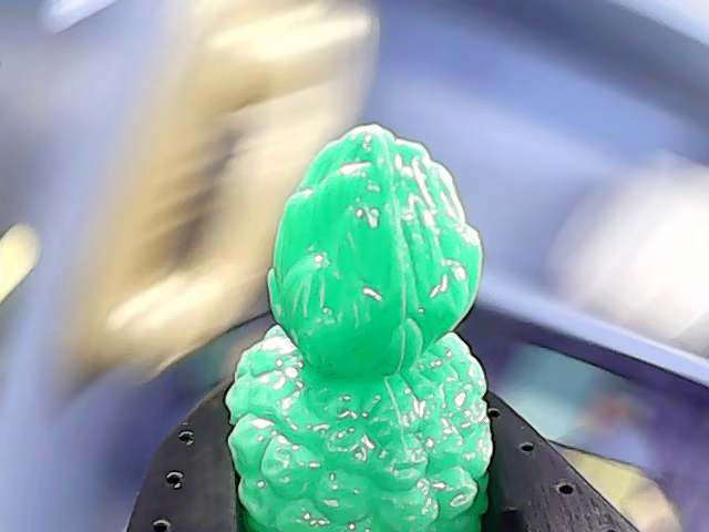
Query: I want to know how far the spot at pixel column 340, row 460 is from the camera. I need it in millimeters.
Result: 98
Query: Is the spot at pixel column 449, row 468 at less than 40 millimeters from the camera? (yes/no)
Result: no
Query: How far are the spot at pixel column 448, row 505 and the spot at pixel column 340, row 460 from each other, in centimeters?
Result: 1.7
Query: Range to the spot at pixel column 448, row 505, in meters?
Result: 0.101
